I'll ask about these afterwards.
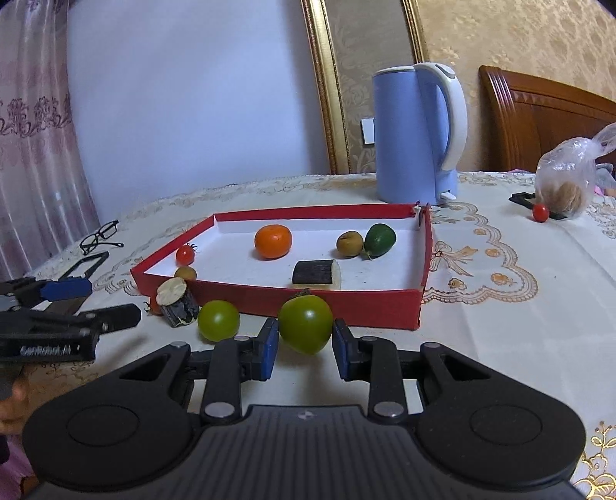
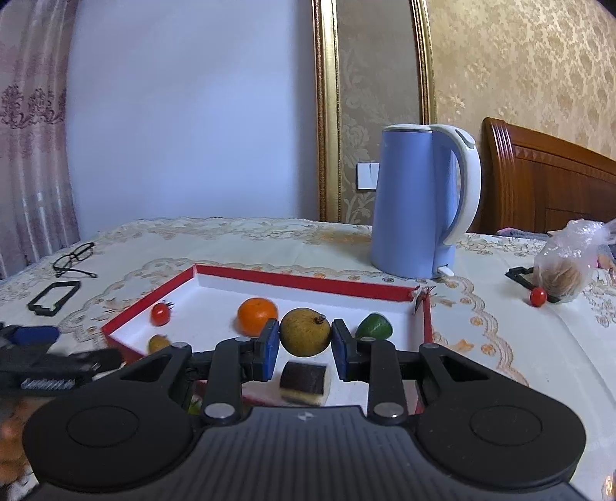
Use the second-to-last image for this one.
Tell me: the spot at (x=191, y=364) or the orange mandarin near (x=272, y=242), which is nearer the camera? the spot at (x=191, y=364)
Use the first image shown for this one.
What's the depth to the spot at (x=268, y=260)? approximately 33.7cm
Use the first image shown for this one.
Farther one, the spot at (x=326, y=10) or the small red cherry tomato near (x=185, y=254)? the spot at (x=326, y=10)
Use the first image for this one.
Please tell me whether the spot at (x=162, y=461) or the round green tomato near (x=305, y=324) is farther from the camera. the round green tomato near (x=305, y=324)
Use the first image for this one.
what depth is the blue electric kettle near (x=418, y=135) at approximately 39.2cm
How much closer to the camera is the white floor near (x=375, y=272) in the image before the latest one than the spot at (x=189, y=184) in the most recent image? 78.2cm
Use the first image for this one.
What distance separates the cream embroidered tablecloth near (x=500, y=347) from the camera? approximately 15.9cm
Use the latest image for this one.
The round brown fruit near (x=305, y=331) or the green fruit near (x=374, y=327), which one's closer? the round brown fruit
